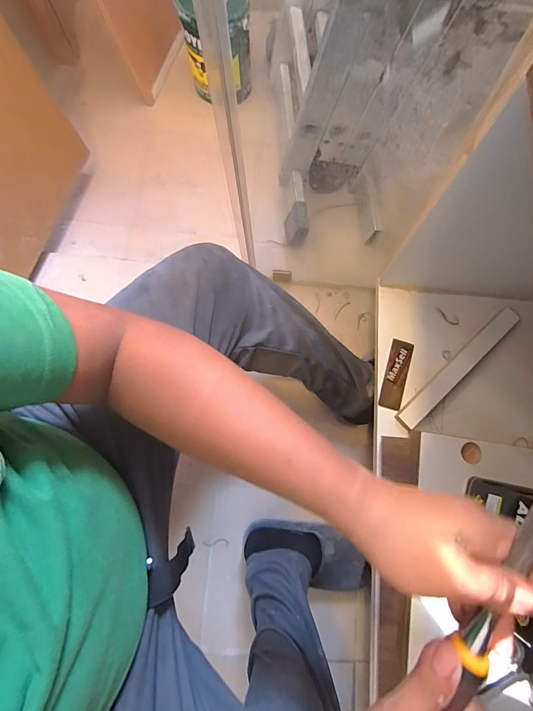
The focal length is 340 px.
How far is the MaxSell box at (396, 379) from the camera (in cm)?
64.2
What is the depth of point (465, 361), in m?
0.625
